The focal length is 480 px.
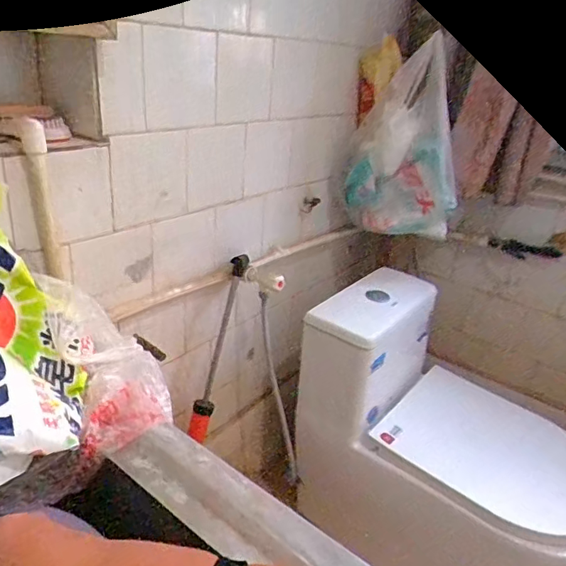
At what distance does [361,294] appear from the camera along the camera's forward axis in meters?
1.081

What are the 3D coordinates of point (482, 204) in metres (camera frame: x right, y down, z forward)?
(0.457, -0.181, 1.109)

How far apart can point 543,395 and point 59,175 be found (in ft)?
4.721

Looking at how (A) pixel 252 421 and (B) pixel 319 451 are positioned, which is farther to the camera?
(A) pixel 252 421

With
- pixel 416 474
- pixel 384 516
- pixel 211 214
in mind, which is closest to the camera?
pixel 211 214

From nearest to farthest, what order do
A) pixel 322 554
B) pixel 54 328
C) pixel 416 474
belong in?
pixel 322 554 → pixel 54 328 → pixel 416 474

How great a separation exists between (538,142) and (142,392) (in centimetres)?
78.0

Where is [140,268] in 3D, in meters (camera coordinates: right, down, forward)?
(-0.245, -0.025, 0.831)

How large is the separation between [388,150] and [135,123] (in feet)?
1.681

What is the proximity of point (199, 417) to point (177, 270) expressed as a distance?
0.324 m

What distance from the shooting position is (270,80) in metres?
0.892

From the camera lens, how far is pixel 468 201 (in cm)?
120.6

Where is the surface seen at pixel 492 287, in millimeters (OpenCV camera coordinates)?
(615, 14, 1416)

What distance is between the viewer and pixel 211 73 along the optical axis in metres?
0.785

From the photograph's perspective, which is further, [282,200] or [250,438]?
[250,438]

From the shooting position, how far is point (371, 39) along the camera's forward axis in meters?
0.963

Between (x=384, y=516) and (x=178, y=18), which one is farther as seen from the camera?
(x=384, y=516)

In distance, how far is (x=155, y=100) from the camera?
2.382 feet

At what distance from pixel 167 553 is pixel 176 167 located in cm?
61.2

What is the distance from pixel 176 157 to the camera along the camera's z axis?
0.799m

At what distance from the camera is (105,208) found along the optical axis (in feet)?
2.420

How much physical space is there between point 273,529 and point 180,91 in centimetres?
62.8

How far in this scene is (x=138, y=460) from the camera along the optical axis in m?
0.509
